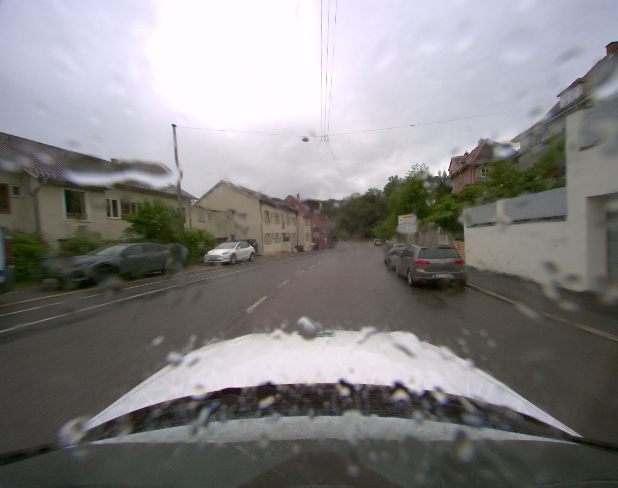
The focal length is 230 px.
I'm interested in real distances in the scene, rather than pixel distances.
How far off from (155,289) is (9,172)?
39.1 ft

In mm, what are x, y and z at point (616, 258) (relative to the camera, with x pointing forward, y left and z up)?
(5694, -7460, -388)

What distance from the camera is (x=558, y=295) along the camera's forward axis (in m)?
5.58

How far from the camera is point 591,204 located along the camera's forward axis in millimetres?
5929

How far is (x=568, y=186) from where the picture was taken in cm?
631

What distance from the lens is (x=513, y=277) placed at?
8.03 meters

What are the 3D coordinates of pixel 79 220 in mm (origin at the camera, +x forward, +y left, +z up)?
(15048, 15227, 1441)

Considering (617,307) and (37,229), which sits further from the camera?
(37,229)

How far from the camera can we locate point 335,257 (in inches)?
885

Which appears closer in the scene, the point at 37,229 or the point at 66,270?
the point at 66,270

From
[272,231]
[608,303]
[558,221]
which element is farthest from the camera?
[272,231]

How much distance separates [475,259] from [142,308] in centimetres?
1331

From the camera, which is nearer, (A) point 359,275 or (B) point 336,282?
(B) point 336,282

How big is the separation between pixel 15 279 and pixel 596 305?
13216 millimetres

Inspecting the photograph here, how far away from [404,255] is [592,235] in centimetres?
486

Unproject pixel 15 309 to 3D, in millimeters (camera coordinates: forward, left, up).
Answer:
(5410, 6975, -1536)

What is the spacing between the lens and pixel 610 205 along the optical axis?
227 inches

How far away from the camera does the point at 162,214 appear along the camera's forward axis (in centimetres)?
1307

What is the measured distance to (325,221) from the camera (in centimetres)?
6793

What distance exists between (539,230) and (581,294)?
8.00 feet

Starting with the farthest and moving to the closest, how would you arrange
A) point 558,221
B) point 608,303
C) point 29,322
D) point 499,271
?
point 499,271, point 558,221, point 608,303, point 29,322

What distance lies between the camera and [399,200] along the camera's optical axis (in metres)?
34.4

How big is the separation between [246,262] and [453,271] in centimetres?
1376
